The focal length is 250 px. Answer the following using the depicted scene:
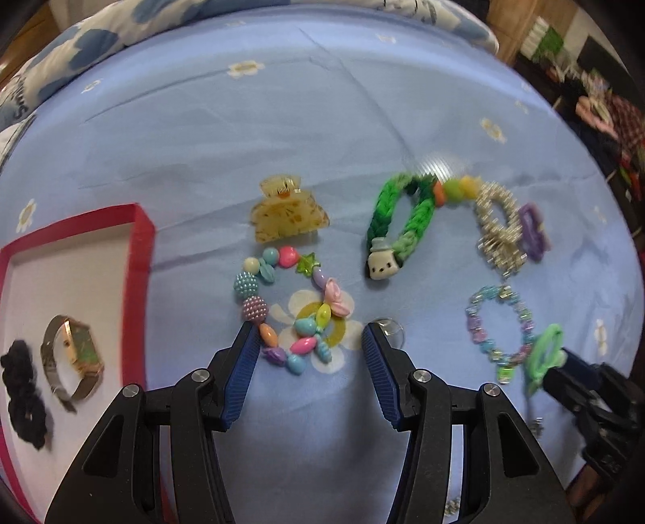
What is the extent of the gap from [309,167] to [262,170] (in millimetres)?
33

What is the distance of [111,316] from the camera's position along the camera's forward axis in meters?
0.113

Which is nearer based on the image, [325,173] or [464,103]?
[325,173]

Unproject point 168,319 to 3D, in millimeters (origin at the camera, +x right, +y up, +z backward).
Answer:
(-78, -30, -118)

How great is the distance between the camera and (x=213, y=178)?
157 mm

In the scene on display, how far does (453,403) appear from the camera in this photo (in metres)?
0.066

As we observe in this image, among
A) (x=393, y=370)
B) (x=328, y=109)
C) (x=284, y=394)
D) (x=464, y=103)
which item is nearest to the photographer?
(x=393, y=370)

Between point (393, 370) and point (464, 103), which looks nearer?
point (393, 370)

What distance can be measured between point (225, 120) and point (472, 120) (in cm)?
29.0

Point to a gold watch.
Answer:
(74,362)

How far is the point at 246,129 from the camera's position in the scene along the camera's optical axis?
178 millimetres

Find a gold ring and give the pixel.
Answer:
(389, 329)

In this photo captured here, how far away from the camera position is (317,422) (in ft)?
0.339

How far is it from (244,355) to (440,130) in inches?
10.20

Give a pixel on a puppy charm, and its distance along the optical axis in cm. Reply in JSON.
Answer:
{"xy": [383, 263], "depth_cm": 12.7}

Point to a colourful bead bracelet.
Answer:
(290,310)

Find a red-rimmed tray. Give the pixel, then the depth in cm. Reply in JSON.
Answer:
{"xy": [139, 258], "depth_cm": 11.5}

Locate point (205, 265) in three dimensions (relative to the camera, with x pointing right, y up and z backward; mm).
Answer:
(-60, 0, -133)

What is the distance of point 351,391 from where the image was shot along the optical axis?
0.363 ft

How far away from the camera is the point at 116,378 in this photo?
0.324 feet

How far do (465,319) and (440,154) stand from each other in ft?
0.477

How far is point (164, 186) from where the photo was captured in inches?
6.00

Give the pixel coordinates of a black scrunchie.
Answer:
(22, 393)
